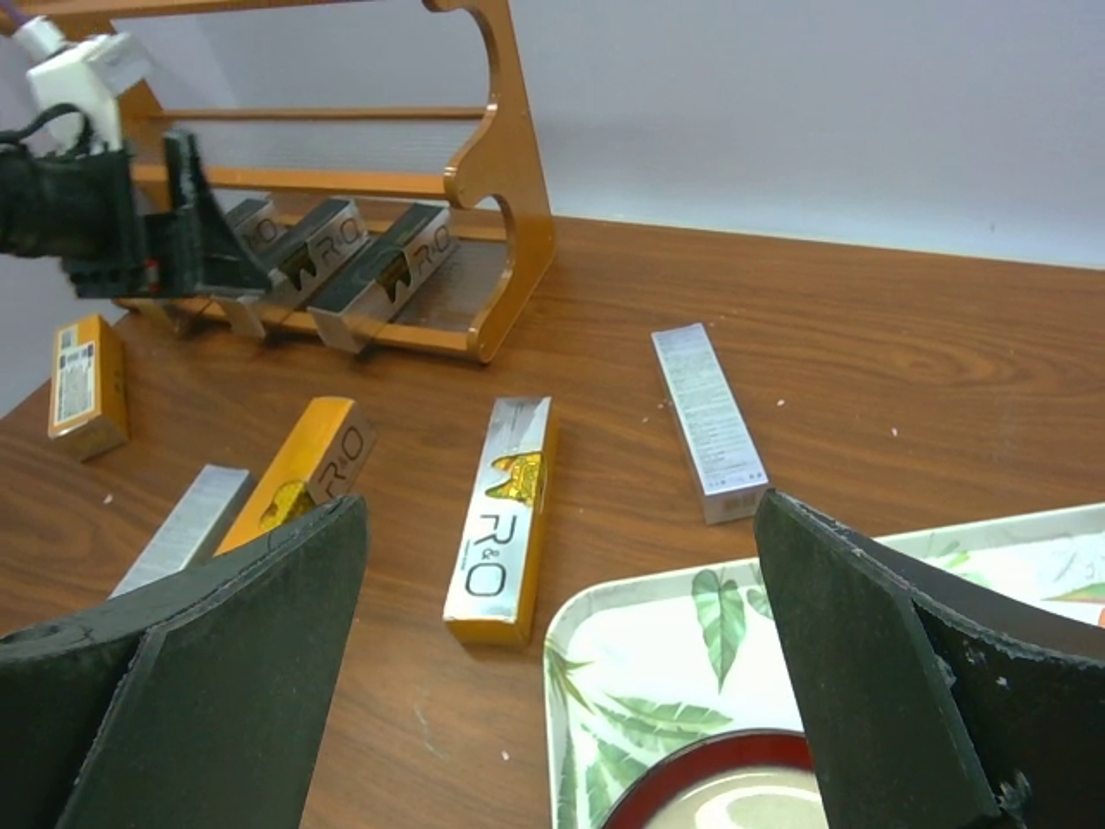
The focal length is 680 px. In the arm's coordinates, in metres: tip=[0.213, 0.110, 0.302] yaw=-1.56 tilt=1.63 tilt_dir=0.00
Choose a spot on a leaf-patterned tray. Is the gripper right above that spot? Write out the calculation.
Leaf-patterned tray: at (665, 660)
Where the gripper would land: (659, 825)
Offset right in the picture ≈ 0.012 m
Offset up in the picture ≈ 0.089 m
Picture right, in the arm's axes = (cos(yaw), sin(yaw)) = (cos(-1.56), sin(-1.56)) = (0.011, -1.000)
Picture up, in the arm's axes = (-sin(yaw), cos(yaw)) = (1.000, 0.011)
Move = offset right × picture right + offset up × picture up = 0.012 × (0.011, -1.000) + 0.089 × (1.000, 0.011) = (0.089, -0.011) m
New position = tip + move = (0.213, 0.110) + (0.089, -0.011) = (0.302, 0.099) m
Length of the move = √(0.089² + (-0.011)²) = 0.090 m
Lined up (within 0.02 m)? 0.090 ≥ 0.02, so no
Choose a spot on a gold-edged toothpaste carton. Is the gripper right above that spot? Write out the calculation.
Gold-edged toothpaste carton: at (492, 588)
Where the gripper would land: (659, 825)
Offset right in the picture ≈ -0.090 m
Offset up in the picture ≈ 0.128 m
Picture right, in the arm's axes = (cos(yaw), sin(yaw)) = (cos(-1.56), sin(-1.56)) = (0.011, -1.000)
Picture up, in the arm's axes = (-sin(yaw), cos(yaw)) = (1.000, 0.011)
Move = offset right × picture right + offset up × picture up = -0.090 × (0.011, -1.000) + 0.128 × (1.000, 0.011) = (0.127, 0.091) m
New position = tip + move = (0.213, 0.110) + (0.127, 0.091) = (0.340, 0.201) m
Length of the move = √(0.127² + 0.091²) = 0.156 m
Lined up (within 0.02 m)? 0.156 ≥ 0.02, so no
